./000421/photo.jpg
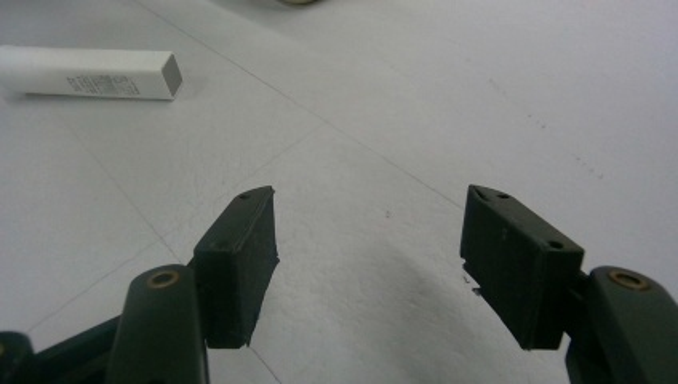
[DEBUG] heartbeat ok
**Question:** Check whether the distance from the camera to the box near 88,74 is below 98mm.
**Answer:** no

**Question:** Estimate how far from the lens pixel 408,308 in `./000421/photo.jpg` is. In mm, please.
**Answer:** 119

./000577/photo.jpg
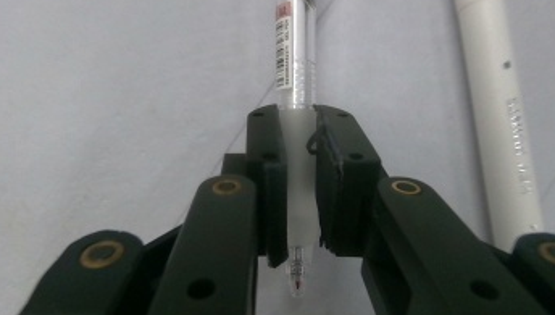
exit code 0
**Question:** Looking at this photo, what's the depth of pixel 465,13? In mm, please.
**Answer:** 107

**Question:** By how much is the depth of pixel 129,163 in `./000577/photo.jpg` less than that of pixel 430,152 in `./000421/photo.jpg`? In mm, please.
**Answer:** 43

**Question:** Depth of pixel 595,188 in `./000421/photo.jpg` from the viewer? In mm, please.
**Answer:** 150

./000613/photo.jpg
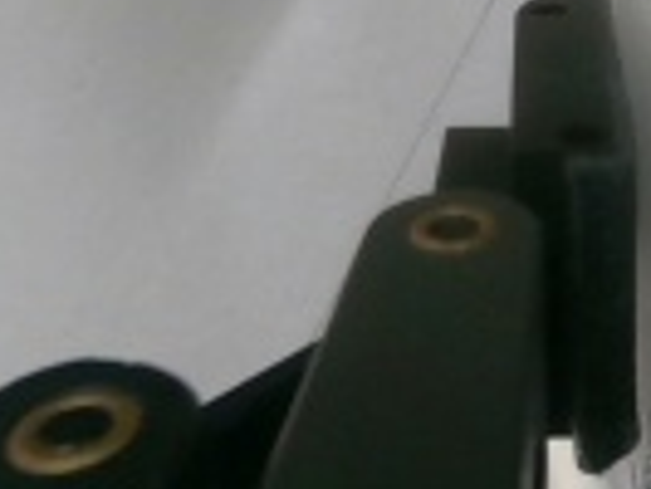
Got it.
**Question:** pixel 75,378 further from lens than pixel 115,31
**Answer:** no

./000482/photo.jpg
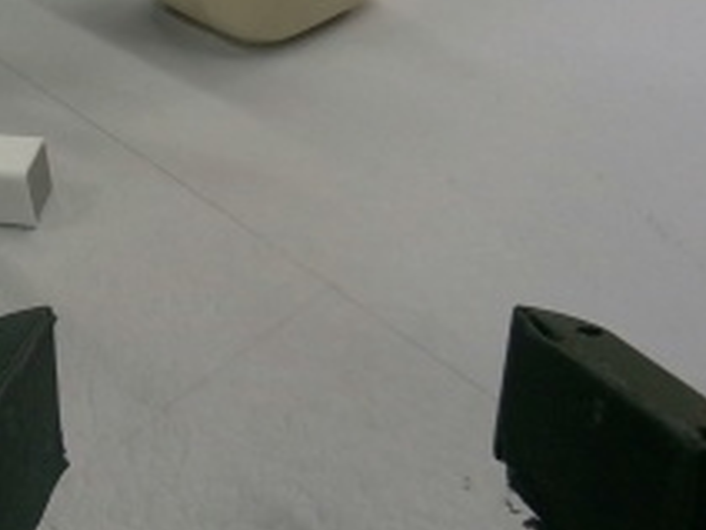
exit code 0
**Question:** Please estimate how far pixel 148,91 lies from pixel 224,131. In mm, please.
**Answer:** 38

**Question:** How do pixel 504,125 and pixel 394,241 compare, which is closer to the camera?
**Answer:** pixel 394,241

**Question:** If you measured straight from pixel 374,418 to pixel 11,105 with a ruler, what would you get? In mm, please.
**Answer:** 171

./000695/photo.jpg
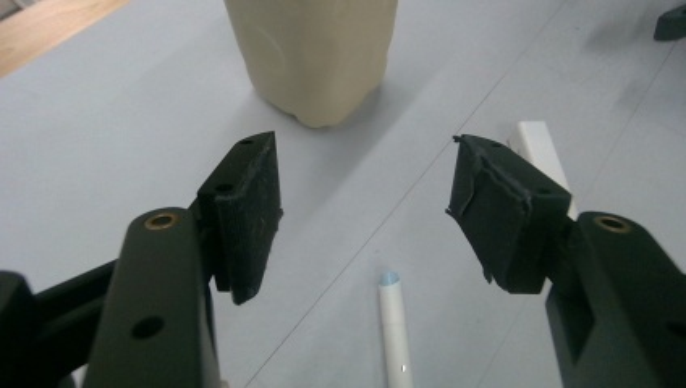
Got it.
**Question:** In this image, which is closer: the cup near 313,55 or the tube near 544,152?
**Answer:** cup

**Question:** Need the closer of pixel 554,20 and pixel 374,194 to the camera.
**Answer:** pixel 374,194

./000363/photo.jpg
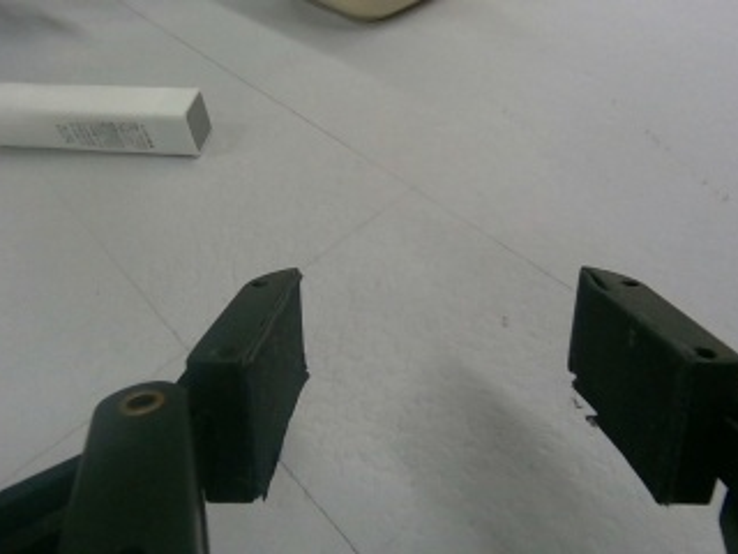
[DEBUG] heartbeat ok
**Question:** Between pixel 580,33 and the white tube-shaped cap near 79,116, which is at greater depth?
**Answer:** pixel 580,33

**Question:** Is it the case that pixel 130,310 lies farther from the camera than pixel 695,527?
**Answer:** yes

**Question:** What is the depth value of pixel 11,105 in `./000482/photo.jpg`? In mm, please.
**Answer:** 240

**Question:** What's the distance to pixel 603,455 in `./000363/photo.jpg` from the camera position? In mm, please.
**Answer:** 118

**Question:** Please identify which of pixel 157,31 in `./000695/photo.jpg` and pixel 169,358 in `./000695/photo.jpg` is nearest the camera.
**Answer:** pixel 169,358 in `./000695/photo.jpg`

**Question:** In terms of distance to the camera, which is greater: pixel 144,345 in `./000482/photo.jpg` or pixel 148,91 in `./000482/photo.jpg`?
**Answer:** pixel 148,91 in `./000482/photo.jpg`

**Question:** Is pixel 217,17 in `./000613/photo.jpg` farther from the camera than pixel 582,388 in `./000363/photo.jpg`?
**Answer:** yes

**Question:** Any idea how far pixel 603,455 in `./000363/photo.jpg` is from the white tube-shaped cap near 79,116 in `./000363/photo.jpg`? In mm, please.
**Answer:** 205

